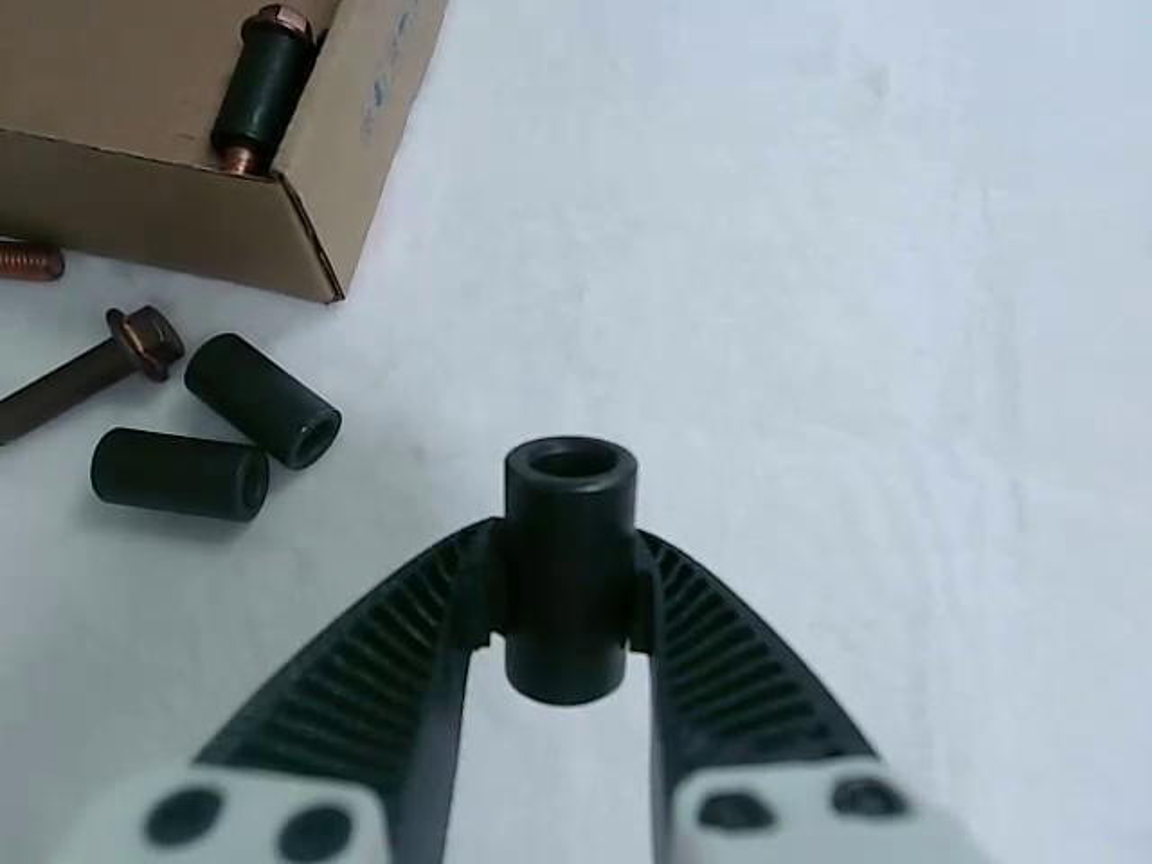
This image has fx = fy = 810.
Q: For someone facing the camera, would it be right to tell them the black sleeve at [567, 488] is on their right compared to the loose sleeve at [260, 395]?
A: No
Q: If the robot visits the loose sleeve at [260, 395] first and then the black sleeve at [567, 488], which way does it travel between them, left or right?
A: Right
